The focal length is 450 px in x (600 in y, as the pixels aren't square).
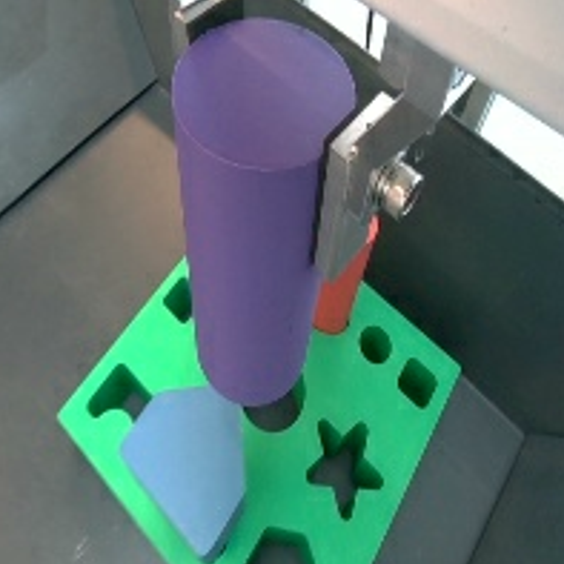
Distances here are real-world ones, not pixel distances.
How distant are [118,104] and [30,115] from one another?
99 millimetres

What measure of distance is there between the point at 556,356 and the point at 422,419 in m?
0.110

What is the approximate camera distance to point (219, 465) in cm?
23.2

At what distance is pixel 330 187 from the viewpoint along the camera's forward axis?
0.390ft

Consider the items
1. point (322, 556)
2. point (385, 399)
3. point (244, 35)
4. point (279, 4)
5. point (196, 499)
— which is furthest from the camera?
point (279, 4)

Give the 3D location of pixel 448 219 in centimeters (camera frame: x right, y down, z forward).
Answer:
(13.5, -3.9, 37.2)

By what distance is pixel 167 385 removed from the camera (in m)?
0.350

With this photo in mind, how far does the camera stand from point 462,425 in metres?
0.409

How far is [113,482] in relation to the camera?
0.319 meters

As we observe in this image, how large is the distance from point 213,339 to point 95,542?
258 mm

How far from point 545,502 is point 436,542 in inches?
3.37

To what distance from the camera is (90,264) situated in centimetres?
44.3

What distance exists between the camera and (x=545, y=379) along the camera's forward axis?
0.376 m

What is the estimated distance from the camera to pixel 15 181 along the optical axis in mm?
459

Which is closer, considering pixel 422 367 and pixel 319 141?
pixel 319 141

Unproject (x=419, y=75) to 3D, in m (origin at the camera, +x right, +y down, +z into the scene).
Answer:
(0.031, -0.035, 0.101)

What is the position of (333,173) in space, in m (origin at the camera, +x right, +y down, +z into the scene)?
(0.013, -0.021, 0.115)

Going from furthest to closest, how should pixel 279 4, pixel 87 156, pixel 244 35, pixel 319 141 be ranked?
pixel 87 156
pixel 279 4
pixel 244 35
pixel 319 141

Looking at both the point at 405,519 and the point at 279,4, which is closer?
the point at 405,519

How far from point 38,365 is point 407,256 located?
1.142 feet

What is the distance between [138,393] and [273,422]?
119 mm

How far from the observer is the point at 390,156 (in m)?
0.116

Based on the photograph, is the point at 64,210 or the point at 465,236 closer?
the point at 465,236
